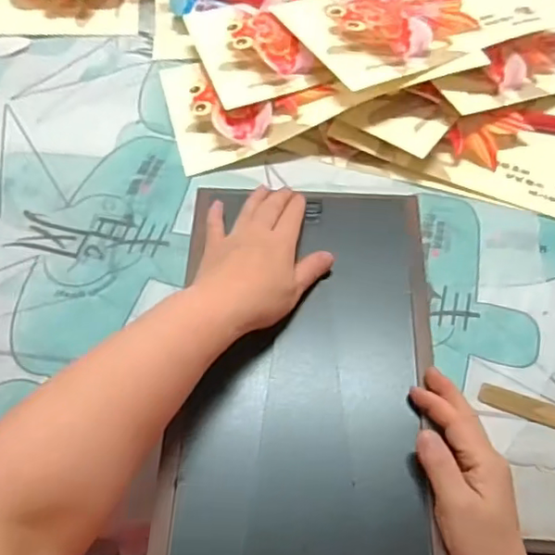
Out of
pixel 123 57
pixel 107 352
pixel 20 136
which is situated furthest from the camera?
pixel 123 57

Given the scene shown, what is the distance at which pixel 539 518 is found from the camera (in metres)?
0.405

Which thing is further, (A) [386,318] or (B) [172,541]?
(A) [386,318]

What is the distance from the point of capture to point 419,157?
59.3 cm

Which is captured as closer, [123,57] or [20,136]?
[20,136]

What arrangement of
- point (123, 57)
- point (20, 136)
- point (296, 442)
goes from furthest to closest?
point (123, 57)
point (20, 136)
point (296, 442)

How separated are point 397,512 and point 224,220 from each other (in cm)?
27.8

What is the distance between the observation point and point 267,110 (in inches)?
24.10

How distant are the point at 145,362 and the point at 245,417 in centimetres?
9.8

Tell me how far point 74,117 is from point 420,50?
37.7 cm

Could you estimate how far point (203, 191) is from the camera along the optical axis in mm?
525

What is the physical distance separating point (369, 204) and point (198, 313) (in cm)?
21.2

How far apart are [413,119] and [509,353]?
26.6 centimetres

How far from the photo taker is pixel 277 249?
1.415ft

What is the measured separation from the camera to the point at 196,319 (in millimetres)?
367

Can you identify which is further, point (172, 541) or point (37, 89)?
point (37, 89)

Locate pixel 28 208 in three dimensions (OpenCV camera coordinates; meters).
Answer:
(-0.247, -0.064, 0.577)

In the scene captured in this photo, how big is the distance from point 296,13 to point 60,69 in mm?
280

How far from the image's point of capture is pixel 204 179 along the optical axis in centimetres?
59.9

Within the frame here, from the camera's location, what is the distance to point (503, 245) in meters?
0.549

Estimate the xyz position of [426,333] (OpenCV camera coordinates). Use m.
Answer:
(0.119, 0.047, 0.441)

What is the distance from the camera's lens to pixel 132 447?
1.049ft

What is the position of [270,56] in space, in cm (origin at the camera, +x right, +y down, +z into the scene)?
(-0.7, -22.6, 62.9)
